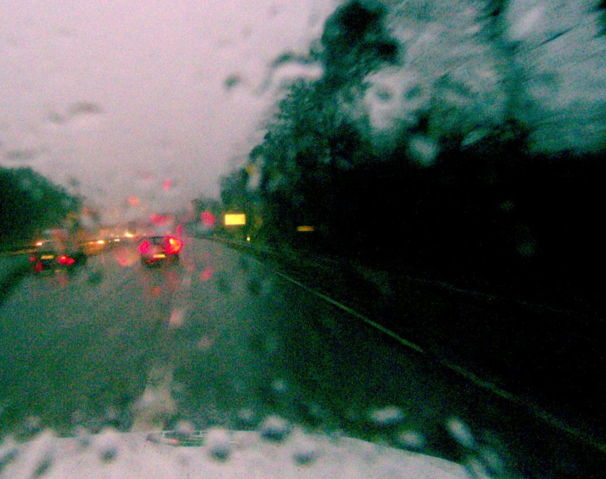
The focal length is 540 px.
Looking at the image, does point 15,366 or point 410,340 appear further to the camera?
point 410,340

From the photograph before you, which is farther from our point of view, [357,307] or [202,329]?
[357,307]

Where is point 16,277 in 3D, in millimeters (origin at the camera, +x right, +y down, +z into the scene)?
(-10649, 1427, 18242)

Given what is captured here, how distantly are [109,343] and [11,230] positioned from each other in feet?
46.0

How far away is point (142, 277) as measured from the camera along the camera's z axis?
70.4 ft

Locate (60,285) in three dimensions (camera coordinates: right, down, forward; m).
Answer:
(-9.11, 1.74, 18.75)

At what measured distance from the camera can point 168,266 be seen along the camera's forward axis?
21773 millimetres

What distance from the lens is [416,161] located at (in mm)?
33919

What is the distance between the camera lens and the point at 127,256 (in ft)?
69.7

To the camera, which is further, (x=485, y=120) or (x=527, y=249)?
(x=527, y=249)

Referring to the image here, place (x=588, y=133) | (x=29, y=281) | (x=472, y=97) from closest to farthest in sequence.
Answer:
(x=588, y=133), (x=29, y=281), (x=472, y=97)

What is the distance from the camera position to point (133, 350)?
6.71 metres

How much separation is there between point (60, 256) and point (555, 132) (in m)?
16.4

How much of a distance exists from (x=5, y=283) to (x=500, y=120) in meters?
17.1

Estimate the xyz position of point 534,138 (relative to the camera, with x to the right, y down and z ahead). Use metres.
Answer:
(6.87, -3.11, 18.57)

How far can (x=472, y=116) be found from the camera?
17023 millimetres

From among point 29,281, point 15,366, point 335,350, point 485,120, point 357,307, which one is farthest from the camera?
point 29,281

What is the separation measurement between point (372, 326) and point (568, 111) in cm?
877

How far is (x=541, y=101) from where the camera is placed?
1609 cm

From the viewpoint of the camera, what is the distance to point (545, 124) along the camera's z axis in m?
16.5

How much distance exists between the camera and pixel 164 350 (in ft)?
21.7

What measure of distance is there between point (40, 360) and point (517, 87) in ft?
57.1

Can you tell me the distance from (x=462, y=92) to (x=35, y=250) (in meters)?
16.7
